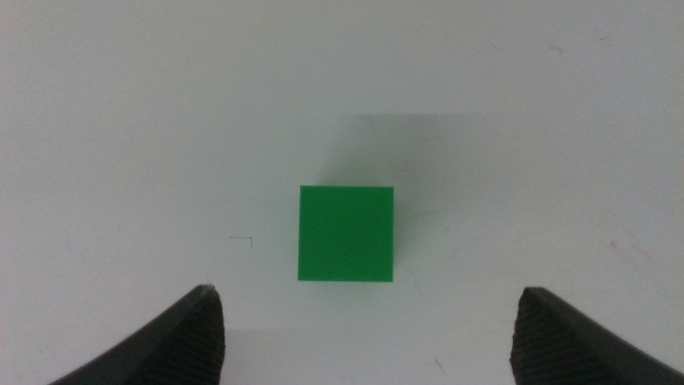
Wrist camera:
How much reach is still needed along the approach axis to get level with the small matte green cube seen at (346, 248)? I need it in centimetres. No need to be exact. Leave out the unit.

12

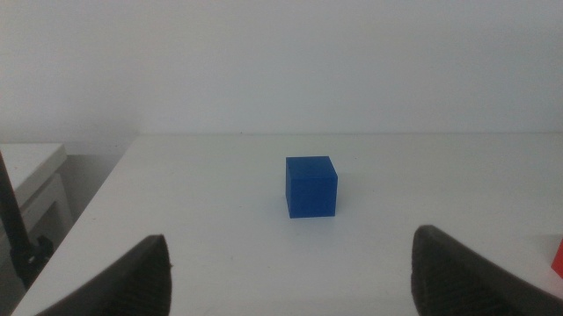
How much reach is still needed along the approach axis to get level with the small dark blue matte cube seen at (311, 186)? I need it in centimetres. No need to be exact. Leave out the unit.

28

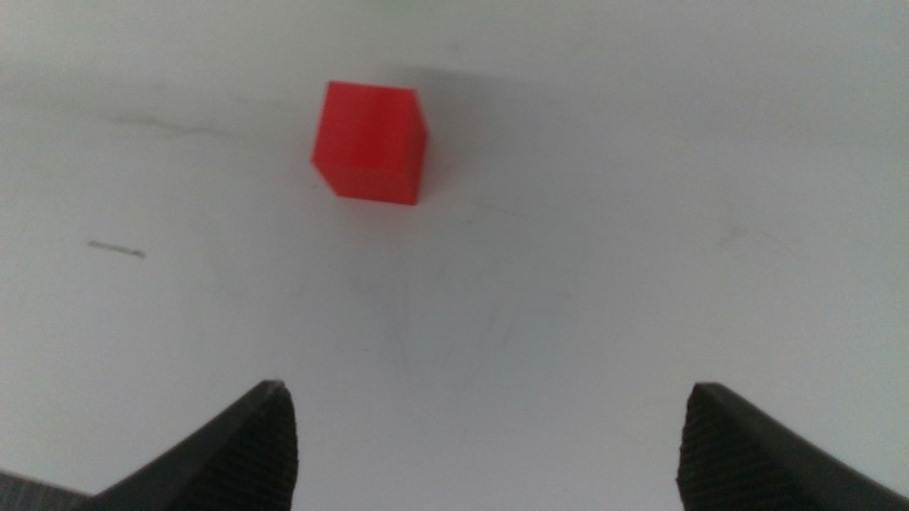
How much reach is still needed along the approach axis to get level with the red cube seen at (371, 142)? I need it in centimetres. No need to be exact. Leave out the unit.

24

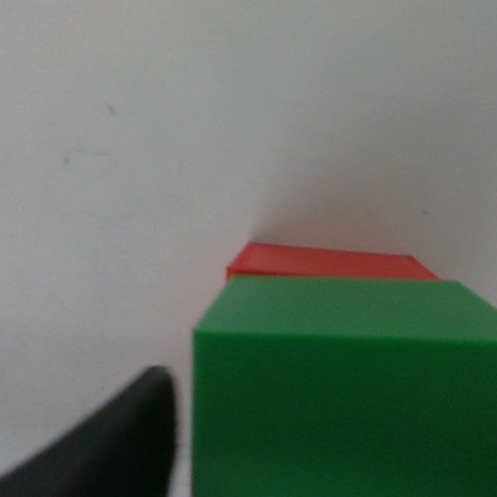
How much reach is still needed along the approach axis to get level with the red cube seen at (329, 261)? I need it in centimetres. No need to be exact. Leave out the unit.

6

